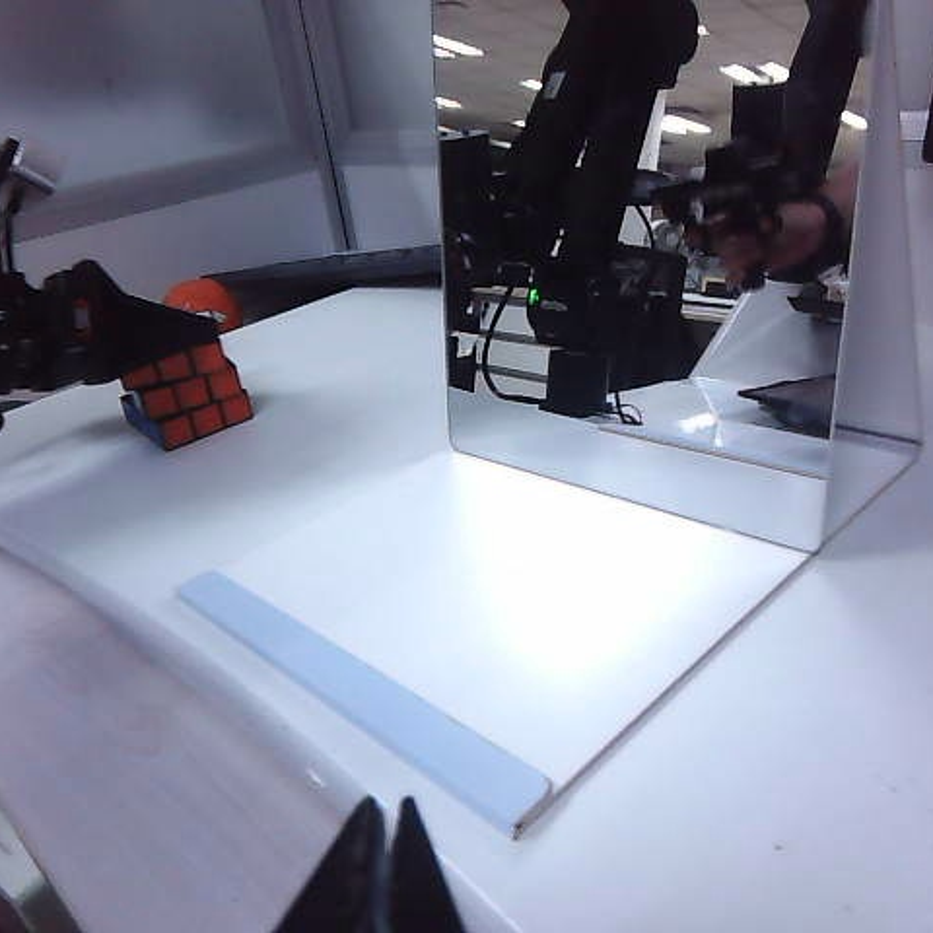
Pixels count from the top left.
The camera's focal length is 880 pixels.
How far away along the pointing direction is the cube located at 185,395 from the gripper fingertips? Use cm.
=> Along the tool axis, the cube located at 185,395 sits beyond the tool tip by 38.4 cm.
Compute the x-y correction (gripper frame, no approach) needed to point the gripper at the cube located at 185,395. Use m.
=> To center the cube located at 185,395 on the tool axis, the gripper moves 0.162 m left and 0.149 m down.
